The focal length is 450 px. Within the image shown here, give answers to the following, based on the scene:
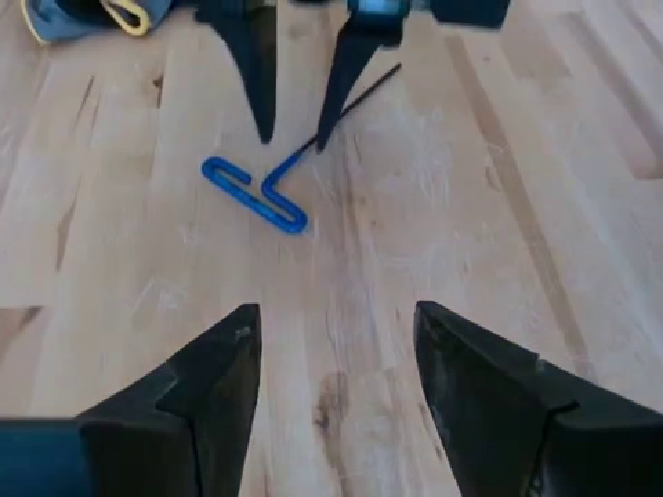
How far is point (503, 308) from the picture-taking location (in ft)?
0.81

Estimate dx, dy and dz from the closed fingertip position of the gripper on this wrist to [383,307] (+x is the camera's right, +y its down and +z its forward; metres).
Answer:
(0.025, 0.013, 0.132)

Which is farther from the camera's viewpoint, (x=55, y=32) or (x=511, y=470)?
(x=55, y=32)

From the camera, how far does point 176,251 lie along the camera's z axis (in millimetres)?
249

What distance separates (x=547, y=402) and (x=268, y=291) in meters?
0.19

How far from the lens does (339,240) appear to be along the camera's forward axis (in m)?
0.26

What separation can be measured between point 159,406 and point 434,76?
33.7 centimetres

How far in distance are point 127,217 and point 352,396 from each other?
0.17 m

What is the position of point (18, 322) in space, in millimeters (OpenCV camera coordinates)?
(-163, 39, 221)

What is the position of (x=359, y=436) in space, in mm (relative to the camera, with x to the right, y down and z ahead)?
(13, 86, 207)

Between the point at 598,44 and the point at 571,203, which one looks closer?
the point at 571,203

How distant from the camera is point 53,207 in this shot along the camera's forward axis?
258 millimetres

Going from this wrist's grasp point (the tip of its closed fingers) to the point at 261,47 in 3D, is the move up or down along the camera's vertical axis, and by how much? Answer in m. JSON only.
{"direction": "up", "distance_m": 0.119}

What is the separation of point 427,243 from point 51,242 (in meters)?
0.22

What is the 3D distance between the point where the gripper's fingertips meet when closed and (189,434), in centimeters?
5.9

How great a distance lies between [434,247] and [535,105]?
0.15 meters

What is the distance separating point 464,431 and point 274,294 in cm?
16.5

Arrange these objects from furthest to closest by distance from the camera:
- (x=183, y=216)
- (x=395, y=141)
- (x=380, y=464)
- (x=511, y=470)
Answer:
(x=395, y=141) > (x=183, y=216) > (x=380, y=464) > (x=511, y=470)

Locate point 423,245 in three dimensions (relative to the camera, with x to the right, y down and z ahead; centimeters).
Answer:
(5.2, -0.2, 26.3)

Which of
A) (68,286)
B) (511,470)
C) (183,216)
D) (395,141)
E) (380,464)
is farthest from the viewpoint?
(395,141)

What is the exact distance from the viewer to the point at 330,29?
1.200 feet

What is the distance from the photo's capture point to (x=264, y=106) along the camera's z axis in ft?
0.80

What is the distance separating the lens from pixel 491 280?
255 mm

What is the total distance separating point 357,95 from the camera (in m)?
0.33

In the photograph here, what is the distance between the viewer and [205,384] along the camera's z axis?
6.5cm

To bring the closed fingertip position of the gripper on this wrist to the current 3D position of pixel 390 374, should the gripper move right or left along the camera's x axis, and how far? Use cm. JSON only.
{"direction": "right", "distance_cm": 2.7}
